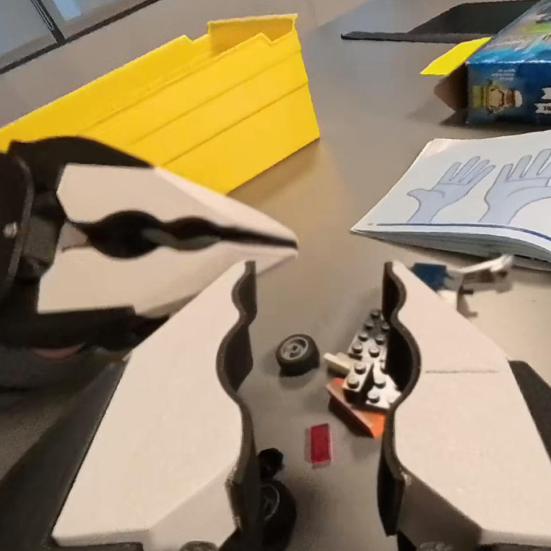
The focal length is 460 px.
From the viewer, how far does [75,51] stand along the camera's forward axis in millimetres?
2643

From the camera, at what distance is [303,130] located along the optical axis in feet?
1.422

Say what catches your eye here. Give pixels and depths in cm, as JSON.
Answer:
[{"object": "yellow bin", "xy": [188, 109], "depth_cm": 37.6}, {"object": "flat red tile", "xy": [320, 444], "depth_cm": 18.4}, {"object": "open instruction booklet", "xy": [543, 198], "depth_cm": 22.2}, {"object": "small black wheel", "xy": [297, 353], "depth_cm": 22.3}]

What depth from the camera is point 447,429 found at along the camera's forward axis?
74mm

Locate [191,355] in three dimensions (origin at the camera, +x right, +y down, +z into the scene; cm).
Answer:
(-1.6, 1.7, 9.6)

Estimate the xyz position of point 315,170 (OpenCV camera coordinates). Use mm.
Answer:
(39, -88, 396)

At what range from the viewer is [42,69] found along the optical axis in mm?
2617

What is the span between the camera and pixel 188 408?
0.273 feet

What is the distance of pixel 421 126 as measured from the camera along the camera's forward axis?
0.381 m

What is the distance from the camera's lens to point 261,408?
216 mm

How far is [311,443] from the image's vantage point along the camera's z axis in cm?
18.5
